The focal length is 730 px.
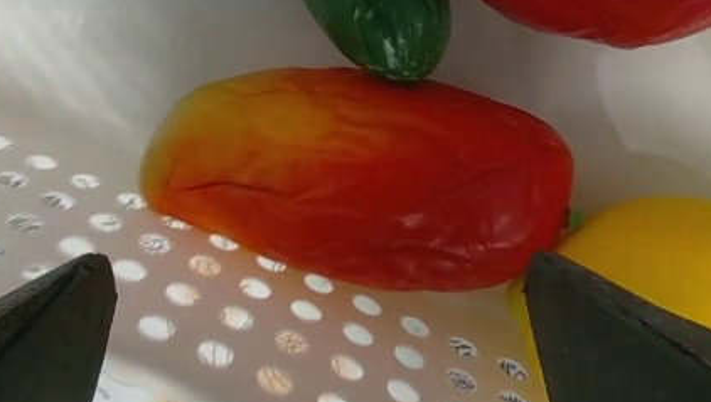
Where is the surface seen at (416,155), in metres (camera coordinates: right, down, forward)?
(0.014, -0.010, 0.168)

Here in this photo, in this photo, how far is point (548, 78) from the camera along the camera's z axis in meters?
0.200

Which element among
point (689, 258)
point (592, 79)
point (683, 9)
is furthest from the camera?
point (592, 79)

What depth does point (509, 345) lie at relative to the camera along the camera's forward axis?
20.8 cm

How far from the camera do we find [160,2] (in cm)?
20.9

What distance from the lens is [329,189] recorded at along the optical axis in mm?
175

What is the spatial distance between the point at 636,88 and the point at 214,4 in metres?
0.119

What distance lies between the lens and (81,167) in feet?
0.715

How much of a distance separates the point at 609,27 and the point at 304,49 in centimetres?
9.3

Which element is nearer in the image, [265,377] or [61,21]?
[265,377]

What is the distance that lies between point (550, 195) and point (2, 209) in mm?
139

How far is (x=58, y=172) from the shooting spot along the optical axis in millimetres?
213

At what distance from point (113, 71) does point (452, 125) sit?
4.34 inches

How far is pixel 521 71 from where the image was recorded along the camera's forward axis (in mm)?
201

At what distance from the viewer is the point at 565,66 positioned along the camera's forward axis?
0.199 metres

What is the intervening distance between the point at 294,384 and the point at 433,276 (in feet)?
0.140

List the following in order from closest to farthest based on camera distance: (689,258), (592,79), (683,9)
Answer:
(683,9)
(689,258)
(592,79)

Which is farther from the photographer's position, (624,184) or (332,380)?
(624,184)

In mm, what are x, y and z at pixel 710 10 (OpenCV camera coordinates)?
(65, -35, 134)

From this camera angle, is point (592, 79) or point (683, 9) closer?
point (683, 9)

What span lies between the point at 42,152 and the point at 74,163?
1.1 centimetres

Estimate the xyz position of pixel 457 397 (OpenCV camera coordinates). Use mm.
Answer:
(25, 48, 181)

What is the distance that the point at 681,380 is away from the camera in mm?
88
